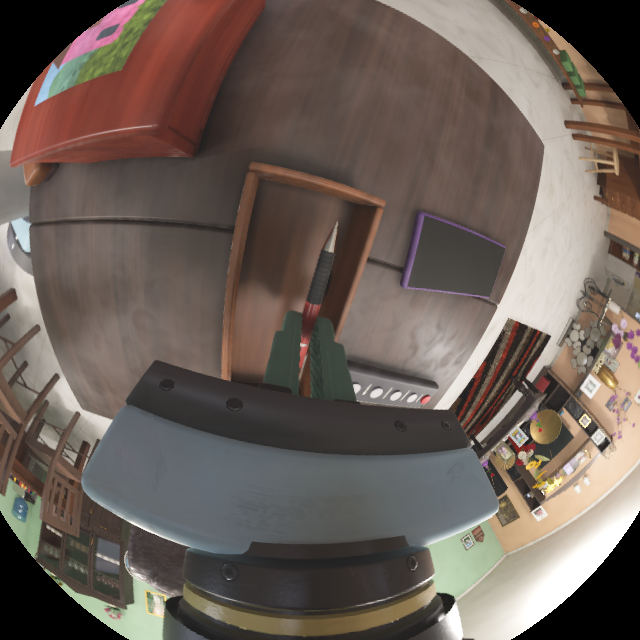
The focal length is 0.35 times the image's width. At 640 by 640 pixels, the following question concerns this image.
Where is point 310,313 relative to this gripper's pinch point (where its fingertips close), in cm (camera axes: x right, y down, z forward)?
(0.3, -0.9, -1.1)

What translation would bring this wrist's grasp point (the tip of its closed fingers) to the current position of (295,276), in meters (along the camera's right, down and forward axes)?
(-0.009, -0.038, 0.017)

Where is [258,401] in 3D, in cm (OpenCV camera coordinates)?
(-1.7, 2.3, 5.8)

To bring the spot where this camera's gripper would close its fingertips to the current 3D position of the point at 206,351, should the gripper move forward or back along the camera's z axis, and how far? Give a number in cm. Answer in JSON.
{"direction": "forward", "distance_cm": 3.8}

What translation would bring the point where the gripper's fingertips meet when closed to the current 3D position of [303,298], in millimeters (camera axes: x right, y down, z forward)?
(-4, -22, 28)

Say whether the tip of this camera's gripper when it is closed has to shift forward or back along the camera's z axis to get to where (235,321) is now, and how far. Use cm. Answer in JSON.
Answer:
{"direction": "forward", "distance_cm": 2.4}

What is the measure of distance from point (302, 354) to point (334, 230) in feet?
0.282

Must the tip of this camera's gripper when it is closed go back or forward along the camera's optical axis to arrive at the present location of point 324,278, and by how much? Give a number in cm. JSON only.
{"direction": "back", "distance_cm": 2.0}

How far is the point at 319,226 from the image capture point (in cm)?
15.4

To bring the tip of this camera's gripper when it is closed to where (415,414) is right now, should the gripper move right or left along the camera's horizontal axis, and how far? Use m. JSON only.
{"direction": "right", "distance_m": 0.043}

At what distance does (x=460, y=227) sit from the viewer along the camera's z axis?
172 millimetres

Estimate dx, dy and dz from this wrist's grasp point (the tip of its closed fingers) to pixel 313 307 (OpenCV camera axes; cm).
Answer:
(0.5, -1.2, -1.3)

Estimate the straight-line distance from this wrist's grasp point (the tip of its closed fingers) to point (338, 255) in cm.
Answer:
6.1

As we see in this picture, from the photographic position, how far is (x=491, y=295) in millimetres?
239

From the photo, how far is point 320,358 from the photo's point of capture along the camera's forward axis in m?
0.108

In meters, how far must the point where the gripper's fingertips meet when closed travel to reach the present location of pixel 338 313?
0.024

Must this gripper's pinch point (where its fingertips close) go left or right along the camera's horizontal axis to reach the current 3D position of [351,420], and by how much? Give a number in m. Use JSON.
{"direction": "right", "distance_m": 0.019}

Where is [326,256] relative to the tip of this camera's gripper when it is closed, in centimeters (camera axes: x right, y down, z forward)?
(1.3, -4.1, -2.7)
